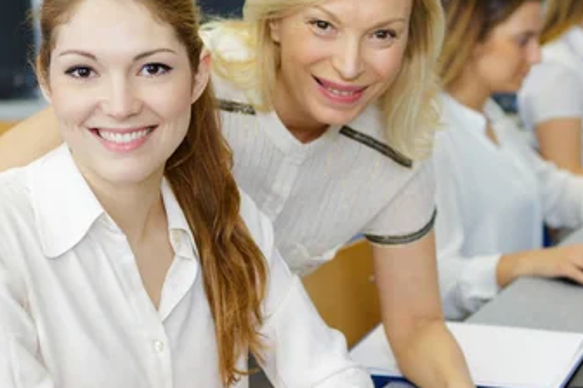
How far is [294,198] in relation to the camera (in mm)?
1690

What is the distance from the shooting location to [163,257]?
131 centimetres

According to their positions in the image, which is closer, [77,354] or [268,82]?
[77,354]

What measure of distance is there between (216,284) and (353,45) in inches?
14.2

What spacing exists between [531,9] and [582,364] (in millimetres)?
1154

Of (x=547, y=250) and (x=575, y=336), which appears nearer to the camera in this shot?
(x=575, y=336)

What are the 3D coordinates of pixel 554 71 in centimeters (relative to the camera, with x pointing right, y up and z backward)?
(68, 32, -302)

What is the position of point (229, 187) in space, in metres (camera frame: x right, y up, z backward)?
(-0.07, 0.01, -1.37)

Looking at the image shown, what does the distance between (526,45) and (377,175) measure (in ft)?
3.28

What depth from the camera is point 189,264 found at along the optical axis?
4.26 ft

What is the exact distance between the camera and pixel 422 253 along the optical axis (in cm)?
163

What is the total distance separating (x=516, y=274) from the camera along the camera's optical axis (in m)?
2.12

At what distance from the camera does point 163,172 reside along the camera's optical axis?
4.43ft

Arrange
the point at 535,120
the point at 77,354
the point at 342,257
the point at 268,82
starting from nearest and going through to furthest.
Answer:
the point at 77,354
the point at 268,82
the point at 342,257
the point at 535,120

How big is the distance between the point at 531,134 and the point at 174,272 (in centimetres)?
202

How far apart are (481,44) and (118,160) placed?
4.78ft

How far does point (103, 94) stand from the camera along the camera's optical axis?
3.94 feet

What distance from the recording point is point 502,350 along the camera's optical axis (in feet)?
5.35

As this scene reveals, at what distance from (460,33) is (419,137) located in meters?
0.92

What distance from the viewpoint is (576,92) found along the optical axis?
301 cm

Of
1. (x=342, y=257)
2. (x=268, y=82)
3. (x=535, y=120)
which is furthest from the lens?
(x=535, y=120)

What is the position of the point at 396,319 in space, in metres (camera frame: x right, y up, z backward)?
(0.14, -0.17, -1.61)
